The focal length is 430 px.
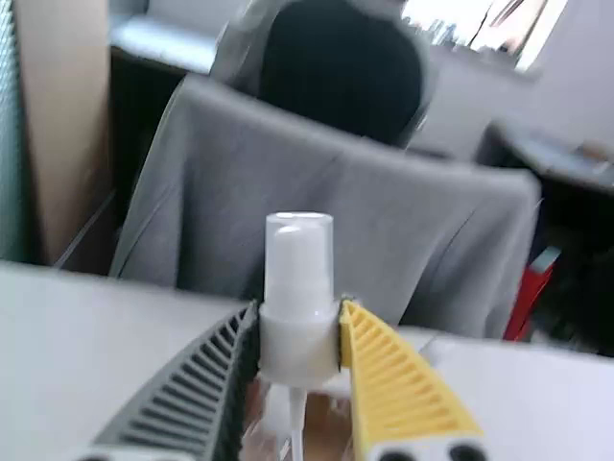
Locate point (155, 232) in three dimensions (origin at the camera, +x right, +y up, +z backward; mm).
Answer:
(-164, -2, -464)

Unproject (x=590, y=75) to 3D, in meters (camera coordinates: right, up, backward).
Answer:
(1.275, 0.702, -1.958)

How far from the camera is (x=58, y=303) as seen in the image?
1.303 ft

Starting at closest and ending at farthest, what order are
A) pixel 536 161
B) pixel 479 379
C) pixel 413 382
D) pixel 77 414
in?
pixel 413 382 → pixel 77 414 → pixel 479 379 → pixel 536 161

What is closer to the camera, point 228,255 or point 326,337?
point 326,337

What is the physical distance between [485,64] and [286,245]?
7.152 ft

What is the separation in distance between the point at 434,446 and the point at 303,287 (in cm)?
5.0

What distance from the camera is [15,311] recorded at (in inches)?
14.92

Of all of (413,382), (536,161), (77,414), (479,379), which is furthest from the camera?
(536,161)

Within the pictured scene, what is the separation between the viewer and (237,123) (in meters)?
0.414

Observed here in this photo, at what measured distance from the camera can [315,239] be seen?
0.114 metres

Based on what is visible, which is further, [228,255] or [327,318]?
[228,255]

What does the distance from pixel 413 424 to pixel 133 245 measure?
0.444m

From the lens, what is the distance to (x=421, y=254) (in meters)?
0.486

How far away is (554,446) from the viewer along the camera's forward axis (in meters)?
0.408

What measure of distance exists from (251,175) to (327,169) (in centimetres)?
7.6

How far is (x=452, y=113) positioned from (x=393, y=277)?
5.980 ft

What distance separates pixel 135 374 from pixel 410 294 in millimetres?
301

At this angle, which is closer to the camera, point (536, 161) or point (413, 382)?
point (413, 382)

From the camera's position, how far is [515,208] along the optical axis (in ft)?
1.596

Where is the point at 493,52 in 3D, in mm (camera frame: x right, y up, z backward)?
(833, 804, -1962)

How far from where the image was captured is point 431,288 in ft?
1.710

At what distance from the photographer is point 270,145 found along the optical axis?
0.420 meters
